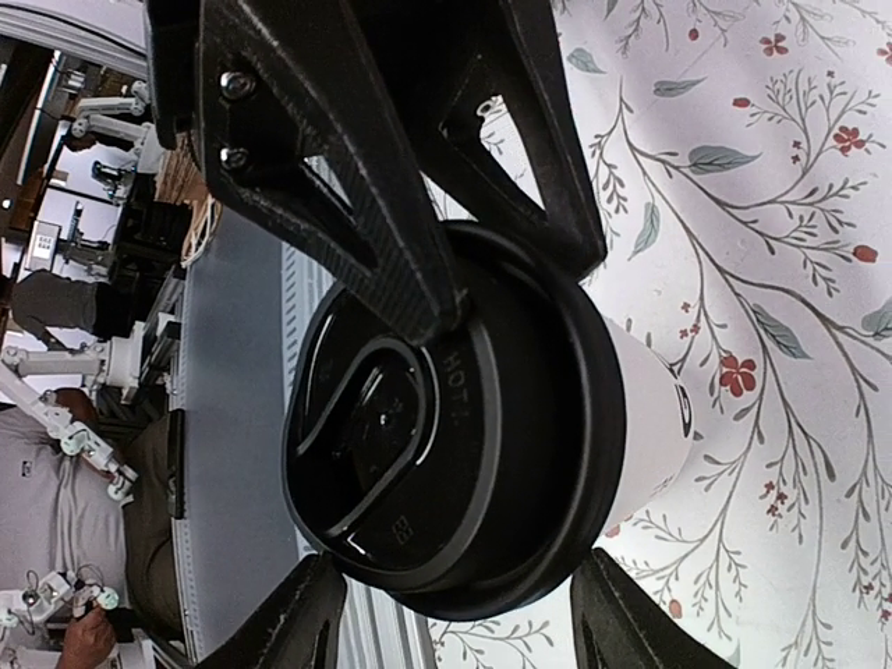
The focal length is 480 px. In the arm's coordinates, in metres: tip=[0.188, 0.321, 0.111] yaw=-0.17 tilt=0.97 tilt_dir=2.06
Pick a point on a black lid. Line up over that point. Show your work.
Black lid: at (519, 418)
Spot straight below the gripper: (454, 574)
Error right in the image ≈ 0.030 m
Error up in the image ≈ 0.032 m
Image right, in the arm's axes = (cos(yaw), sin(yaw)) = (cos(-0.17), sin(-0.17)) = (0.986, -0.169)
Image up, in the arm's axes = (-sin(yaw), cos(yaw)) = (0.169, 0.986)
Move = error right × image right + error up × image up = 0.030 × (0.986, -0.169) + 0.032 × (0.169, 0.986) = (0.035, 0.026) m
Goal = tip + move = (0.188, 0.321) + (0.035, 0.026) = (0.223, 0.347) m
Distance to move = √(0.035² + 0.026²) = 0.044 m
Lined up before the move (within 0.02 m)? 0.044 ≥ 0.02, so no
